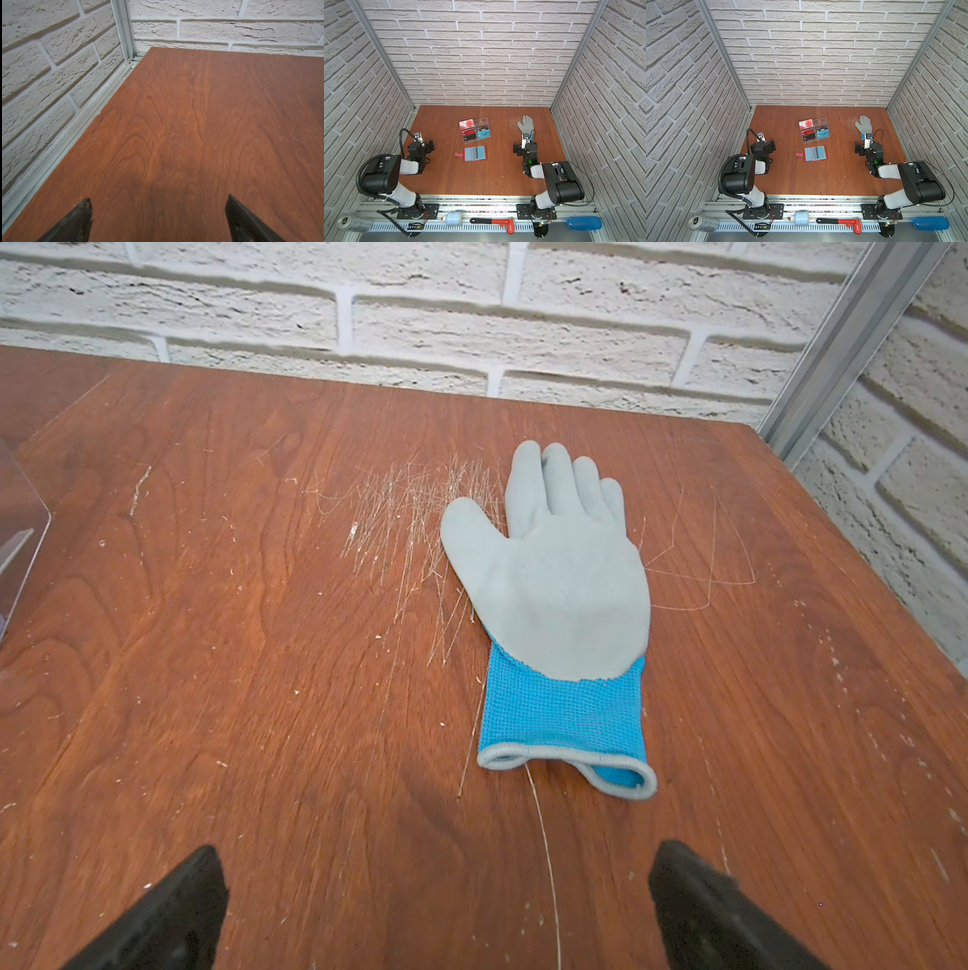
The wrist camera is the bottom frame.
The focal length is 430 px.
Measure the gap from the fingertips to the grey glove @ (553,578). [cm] 17.2 cm
